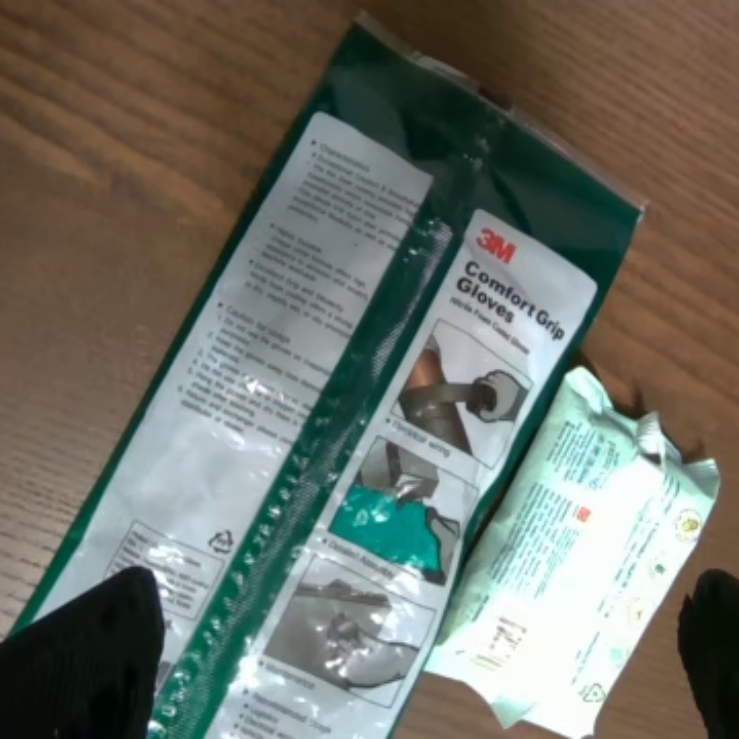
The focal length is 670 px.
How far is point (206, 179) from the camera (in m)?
0.243
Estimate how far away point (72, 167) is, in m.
0.232
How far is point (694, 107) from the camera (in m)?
0.294
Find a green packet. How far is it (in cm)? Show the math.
Location: (337, 417)
Endpoints: (180, 335), (490, 504)
Size in the image = √((490 − 180)² + (504 − 335)²) = 353 px
Physical size ≈ 13.0 cm
Distance = focal length × physical size ÷ size in the image = 670 × 13.0 ÷ 353 = 24.7 cm
